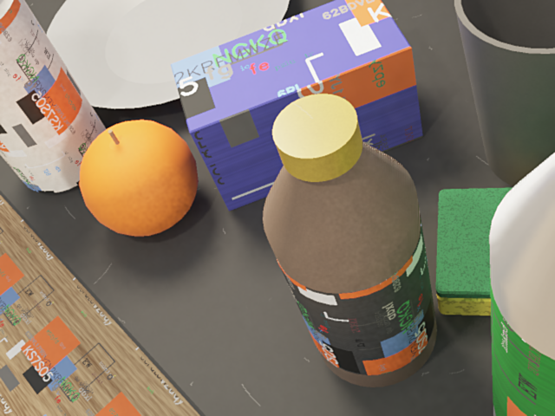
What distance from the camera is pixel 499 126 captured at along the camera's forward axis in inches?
14.37

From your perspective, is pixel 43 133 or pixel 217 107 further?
pixel 43 133

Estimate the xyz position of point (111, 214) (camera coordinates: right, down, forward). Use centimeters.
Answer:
(-9.4, 0.4, 41.0)

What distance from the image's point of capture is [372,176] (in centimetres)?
26.4

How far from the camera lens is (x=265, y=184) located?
0.435m

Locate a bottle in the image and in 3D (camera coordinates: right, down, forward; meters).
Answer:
(350,244), at (0.027, 0.014, 0.266)

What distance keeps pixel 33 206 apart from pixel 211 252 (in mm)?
142

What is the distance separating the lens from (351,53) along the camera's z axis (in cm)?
39.3

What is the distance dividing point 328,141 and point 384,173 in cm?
3.5

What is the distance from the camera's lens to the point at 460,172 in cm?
42.0

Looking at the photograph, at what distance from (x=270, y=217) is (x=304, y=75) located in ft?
0.435

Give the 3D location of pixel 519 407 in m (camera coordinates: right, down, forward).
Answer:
(0.091, 0.075, 0.272)

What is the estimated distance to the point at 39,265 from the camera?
1.472 metres

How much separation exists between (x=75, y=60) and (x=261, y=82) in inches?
8.57

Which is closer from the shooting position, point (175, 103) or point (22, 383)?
point (175, 103)

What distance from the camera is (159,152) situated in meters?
0.407

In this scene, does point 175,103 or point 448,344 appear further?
point 175,103

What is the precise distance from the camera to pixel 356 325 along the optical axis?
304 mm
